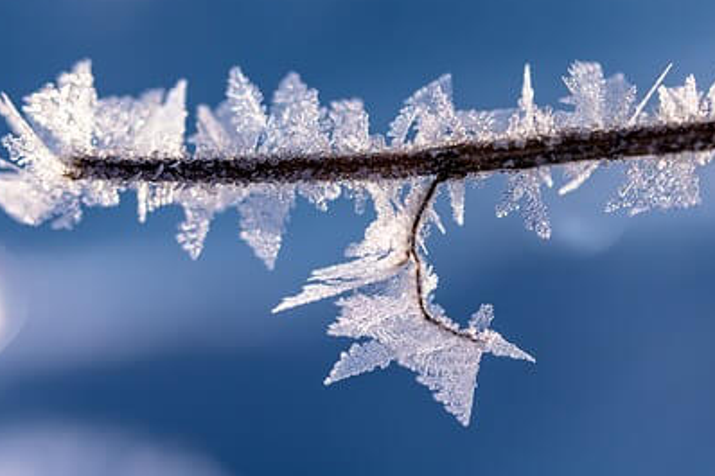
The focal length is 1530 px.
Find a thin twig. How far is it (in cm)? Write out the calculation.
Position in the image: (421, 263)
Edges: (430, 182), (439, 327)
Size in the image = sqrt((439 - 430)**2 + (327 - 182)**2) = 145 px
Physical size ~ 1.3 cm
Depth = focal length * physical size / size in the image = 1530 * 1.3 / 145 = 13.7 cm
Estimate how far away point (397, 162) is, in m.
0.13
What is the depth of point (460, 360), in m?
0.14
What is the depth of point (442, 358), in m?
0.14
